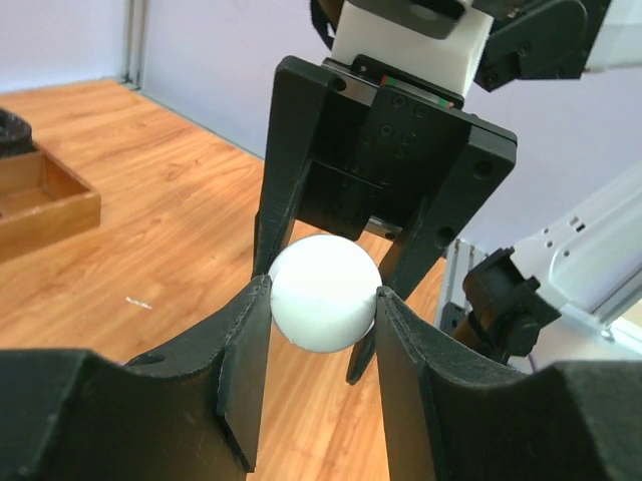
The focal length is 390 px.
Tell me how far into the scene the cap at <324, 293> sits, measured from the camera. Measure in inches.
5.5 inches
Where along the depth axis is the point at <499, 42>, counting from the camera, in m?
0.205 meters
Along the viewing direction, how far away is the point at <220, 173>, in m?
0.619 meters
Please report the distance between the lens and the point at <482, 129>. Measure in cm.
15.4 centimeters
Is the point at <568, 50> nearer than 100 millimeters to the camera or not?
nope
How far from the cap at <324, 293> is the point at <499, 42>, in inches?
6.6 inches
